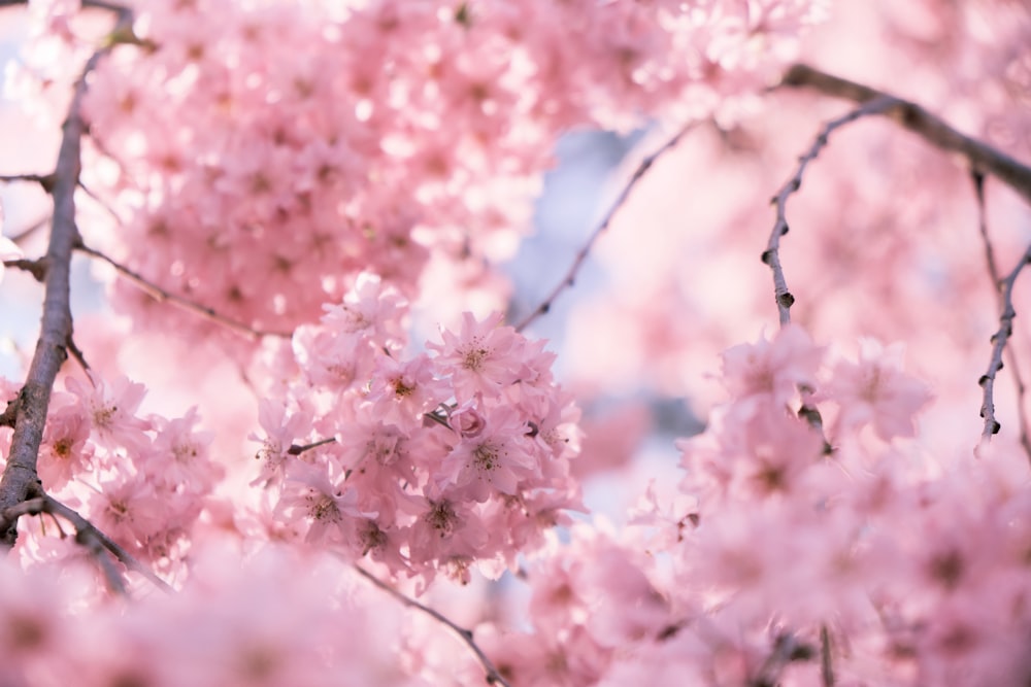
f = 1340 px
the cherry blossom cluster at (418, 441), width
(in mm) Somewhere near 115 mm.
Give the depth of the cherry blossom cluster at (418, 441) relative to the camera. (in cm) About 47.4 cm from the camera.
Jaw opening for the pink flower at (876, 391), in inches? Close to 1.3 in.
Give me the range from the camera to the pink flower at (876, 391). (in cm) It's roughly 44.0 cm from the lens.
